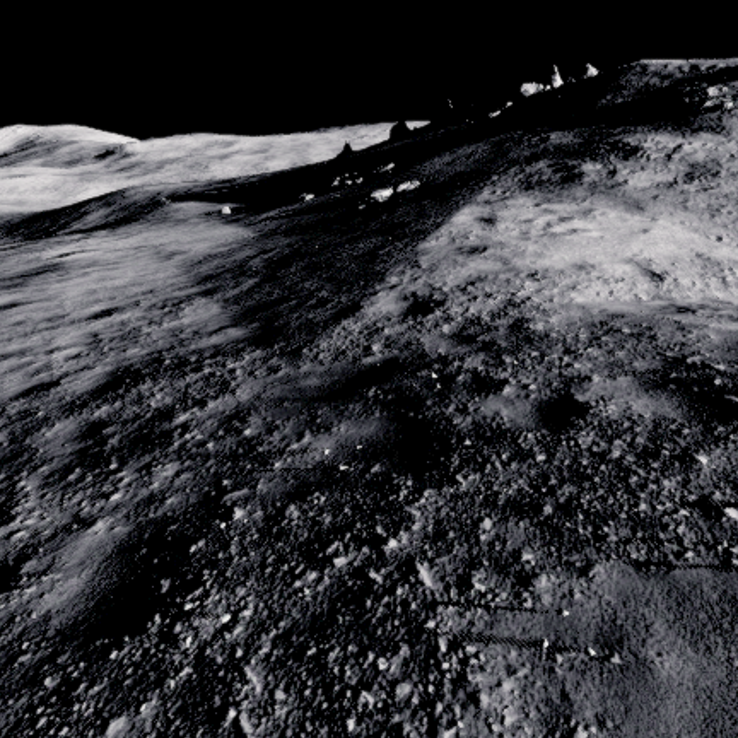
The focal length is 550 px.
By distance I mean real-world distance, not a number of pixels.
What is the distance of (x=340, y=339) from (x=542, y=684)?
5209 mm

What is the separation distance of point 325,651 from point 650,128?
26145 millimetres

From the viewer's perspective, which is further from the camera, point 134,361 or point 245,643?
point 134,361

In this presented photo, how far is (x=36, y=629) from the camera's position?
2461 millimetres

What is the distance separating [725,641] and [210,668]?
206 cm

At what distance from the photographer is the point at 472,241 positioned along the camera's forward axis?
37.2ft

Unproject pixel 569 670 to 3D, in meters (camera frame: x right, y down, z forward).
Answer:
(0.76, 1.16, 2.06)

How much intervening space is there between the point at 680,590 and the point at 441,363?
3557mm

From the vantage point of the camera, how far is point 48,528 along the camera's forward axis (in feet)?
11.0

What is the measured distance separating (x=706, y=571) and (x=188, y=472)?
10.5 feet

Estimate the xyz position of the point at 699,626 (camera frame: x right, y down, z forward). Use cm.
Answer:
(131, 104, 223)

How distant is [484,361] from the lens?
18.7 feet

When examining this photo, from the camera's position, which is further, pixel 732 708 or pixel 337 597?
pixel 337 597

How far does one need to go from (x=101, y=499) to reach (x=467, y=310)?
530 centimetres

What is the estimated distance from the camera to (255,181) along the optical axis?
66111 mm

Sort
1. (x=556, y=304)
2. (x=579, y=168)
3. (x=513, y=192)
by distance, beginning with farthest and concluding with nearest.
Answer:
(x=579, y=168) > (x=513, y=192) > (x=556, y=304)

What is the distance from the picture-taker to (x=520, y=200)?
15.3 meters

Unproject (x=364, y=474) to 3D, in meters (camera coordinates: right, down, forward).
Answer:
(-0.04, 0.73, 3.68)

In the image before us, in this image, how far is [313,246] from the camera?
1402cm

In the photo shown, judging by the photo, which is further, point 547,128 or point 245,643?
point 547,128

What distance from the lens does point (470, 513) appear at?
3122 millimetres

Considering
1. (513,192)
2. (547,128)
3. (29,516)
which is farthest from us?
(547,128)

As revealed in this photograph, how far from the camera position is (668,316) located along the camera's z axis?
6539 mm
